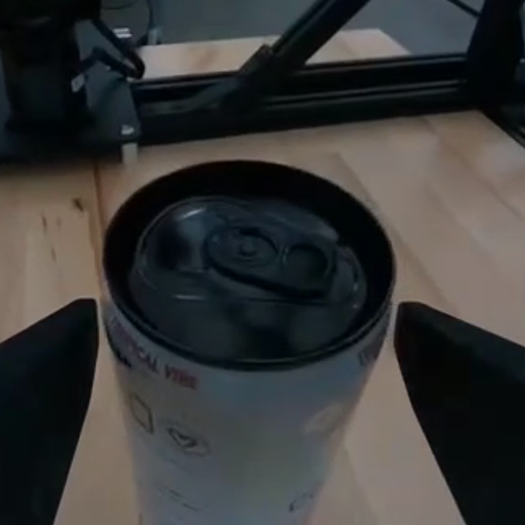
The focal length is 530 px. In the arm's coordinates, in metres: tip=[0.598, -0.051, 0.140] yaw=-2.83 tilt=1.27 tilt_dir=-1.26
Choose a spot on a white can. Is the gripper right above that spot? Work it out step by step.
White can: at (249, 347)
Where the gripper would land: (261, 331)
Gap right in the image: about -0.004 m
Gap up in the image: about -0.019 m
Image right, in the arm's axes = (cos(yaw), sin(yaw)) = (cos(-2.83), sin(-2.83)) = (-0.952, -0.307)
Image up, in the arm's axes = (-sin(yaw), cos(yaw)) = (0.307, -0.952)
Move = gap right * image right + gap up * image up = -0.004 * (-0.952, -0.307) + (-0.019) * (0.307, -0.952) = (-0.002, 0.019) m
Goal = tip + move = (0.598, -0.051) + (-0.002, 0.019) = (0.596, -0.032) m
Length of the move = sqrt((-0.002)^2 + 0.019^2) = 0.019 m
Lined up (within 0.02 m)? 0.019 < 0.02, so yes
